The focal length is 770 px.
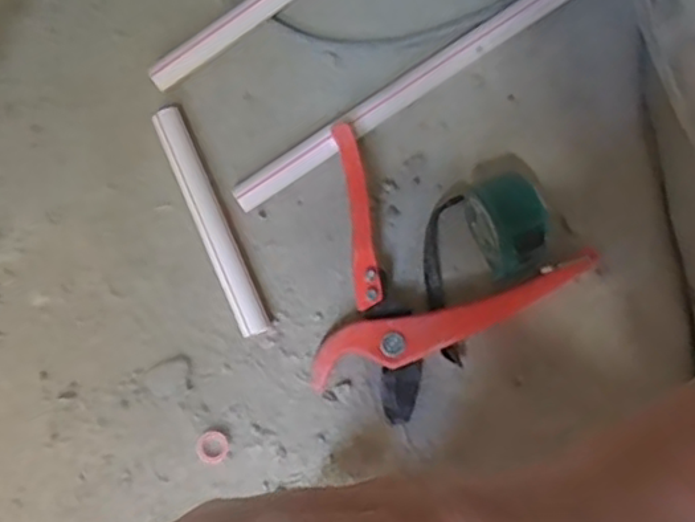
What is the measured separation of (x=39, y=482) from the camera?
1.652 ft

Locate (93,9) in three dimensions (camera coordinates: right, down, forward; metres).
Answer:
(-0.191, -0.188, 0.571)

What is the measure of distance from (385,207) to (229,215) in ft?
0.371

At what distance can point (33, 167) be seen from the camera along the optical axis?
54.3cm

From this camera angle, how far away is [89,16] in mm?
570

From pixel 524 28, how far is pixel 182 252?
1.005 ft

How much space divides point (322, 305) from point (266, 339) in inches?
1.80

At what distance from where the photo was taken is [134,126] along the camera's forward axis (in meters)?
0.560

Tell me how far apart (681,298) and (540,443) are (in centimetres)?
14.3

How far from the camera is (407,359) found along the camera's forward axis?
0.520 m

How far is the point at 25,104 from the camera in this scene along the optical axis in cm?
54.9

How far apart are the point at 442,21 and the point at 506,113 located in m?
0.087

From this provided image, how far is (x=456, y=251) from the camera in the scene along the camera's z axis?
0.554 meters

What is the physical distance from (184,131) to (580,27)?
1.007 feet

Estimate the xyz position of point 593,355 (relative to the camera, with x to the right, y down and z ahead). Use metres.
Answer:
(0.171, 0.066, 0.545)

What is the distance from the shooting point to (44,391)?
0.518m

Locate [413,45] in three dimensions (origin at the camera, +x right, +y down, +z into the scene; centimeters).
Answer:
(4.9, -16.0, 57.5)

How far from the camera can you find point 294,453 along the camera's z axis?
524 millimetres
